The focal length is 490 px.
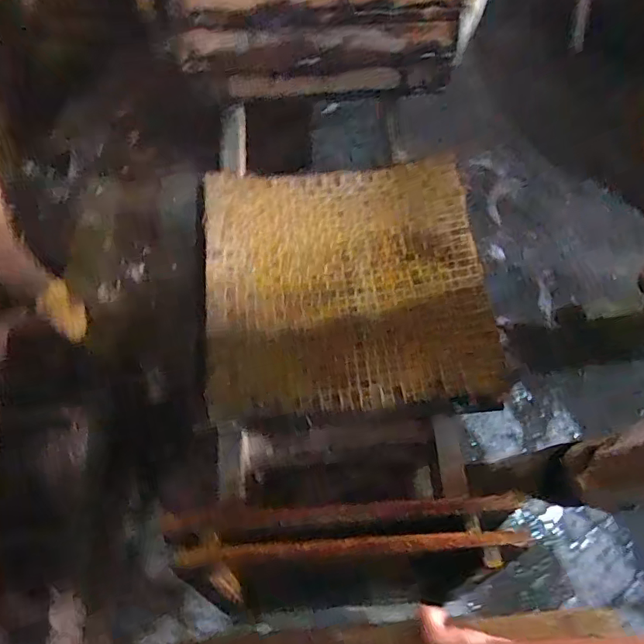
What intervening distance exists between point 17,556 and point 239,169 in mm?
922

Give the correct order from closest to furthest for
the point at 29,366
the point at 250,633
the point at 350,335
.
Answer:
the point at 350,335 → the point at 29,366 → the point at 250,633

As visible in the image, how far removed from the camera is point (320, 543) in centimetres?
67.3

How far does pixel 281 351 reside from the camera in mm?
836

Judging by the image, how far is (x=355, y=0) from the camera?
3.076 ft

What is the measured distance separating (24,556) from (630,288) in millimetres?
1534

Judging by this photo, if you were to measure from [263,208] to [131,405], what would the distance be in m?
0.52

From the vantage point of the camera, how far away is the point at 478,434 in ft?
3.97

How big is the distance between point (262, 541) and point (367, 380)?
0.30 m

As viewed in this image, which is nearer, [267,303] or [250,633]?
[267,303]

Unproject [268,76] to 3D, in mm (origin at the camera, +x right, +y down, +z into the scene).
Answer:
(-112, -511, 1056)

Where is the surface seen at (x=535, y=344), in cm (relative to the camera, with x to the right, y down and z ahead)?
(58.0, 6.3, 136.0)

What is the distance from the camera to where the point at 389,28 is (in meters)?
0.99

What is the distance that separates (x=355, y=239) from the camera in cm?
94.4

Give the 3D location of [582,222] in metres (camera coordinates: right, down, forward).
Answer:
(0.739, -0.282, 1.439)

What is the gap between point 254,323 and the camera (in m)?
0.83

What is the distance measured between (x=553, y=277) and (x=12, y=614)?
4.842 ft

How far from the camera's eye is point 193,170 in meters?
1.67

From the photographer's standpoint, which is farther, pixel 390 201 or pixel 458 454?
pixel 458 454

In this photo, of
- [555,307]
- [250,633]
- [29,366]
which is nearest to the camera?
[29,366]

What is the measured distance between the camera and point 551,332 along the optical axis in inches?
53.53

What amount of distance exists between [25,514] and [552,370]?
1268mm

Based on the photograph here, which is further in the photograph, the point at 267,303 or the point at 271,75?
the point at 271,75
